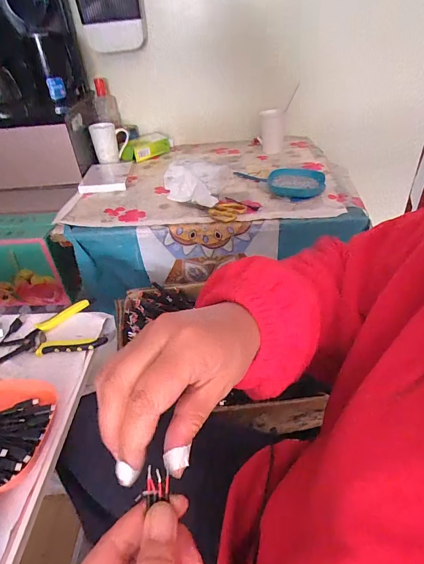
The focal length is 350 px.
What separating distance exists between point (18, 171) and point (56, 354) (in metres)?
0.705

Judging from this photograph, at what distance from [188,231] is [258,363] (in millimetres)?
546

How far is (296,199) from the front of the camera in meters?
0.842

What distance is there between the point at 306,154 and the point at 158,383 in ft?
3.510

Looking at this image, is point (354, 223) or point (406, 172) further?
point (406, 172)

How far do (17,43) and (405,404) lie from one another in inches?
46.83

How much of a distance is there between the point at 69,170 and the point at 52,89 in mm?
219

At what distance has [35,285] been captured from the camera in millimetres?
1004

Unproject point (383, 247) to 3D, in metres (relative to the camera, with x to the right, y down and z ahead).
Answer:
(0.153, -0.031, 0.311)

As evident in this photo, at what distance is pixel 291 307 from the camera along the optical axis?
27.0cm

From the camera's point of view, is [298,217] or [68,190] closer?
[298,217]

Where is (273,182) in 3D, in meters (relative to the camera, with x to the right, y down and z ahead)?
(0.155, -0.251, 0.880)

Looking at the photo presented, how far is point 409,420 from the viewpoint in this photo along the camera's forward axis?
195 mm

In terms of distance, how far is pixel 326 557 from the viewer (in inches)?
7.79

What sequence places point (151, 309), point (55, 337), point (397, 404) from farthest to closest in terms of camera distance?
point (151, 309)
point (55, 337)
point (397, 404)

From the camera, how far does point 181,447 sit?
0.663ft

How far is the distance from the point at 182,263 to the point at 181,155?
0.471 m

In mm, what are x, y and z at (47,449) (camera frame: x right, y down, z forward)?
(-195, 199, 412)

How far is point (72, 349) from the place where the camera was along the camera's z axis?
52.8 centimetres

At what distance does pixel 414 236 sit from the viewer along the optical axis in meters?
0.286

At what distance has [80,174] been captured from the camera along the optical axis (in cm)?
99.6

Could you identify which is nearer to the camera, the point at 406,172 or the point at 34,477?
the point at 34,477

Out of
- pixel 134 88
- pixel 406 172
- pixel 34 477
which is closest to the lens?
pixel 34 477
